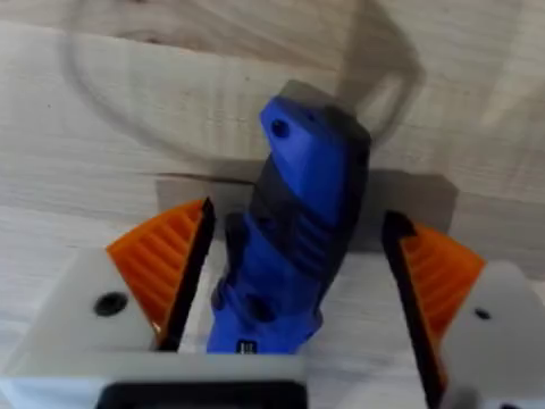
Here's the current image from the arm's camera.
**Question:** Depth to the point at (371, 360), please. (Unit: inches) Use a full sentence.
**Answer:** The depth of the point at (371, 360) is 10.2 in.

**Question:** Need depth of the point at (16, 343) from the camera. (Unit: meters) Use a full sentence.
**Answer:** Along the camera's viewing axis, the point at (16, 343) is 0.277 m out.

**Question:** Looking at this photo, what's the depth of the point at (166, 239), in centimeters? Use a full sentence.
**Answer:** The distance from the camera to the point at (166, 239) is 18.2 cm.

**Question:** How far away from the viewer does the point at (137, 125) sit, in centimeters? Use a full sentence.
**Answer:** From the lens, the point at (137, 125) is about 18.8 cm away.

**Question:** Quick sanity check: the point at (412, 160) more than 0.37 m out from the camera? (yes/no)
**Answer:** No

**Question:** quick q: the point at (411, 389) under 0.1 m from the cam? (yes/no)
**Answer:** No

